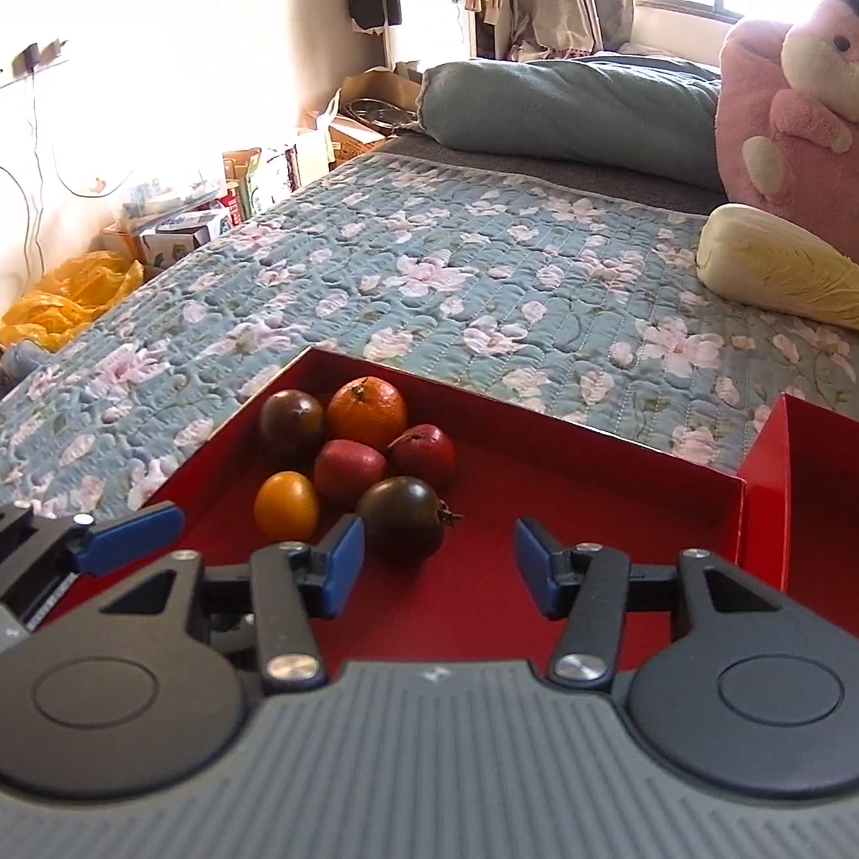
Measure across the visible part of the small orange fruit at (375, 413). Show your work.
Actual size ≈ 4.0 cm
Endpoints: (331, 399), (407, 424)
Apparent size = √((407 − 331)² + (424 − 399)²) = 80 px
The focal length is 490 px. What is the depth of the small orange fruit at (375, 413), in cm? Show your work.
Distance = focal length × actual size / apparent size = 490 × 4.0 / 80 = 24.5 cm
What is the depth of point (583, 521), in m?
0.214
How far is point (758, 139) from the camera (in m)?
0.365
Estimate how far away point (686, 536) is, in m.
0.202
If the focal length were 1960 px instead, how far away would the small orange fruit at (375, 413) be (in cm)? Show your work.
Distance = focal length × actual size / apparent size = 1960 × 4.0 / 80 = 98.0 cm
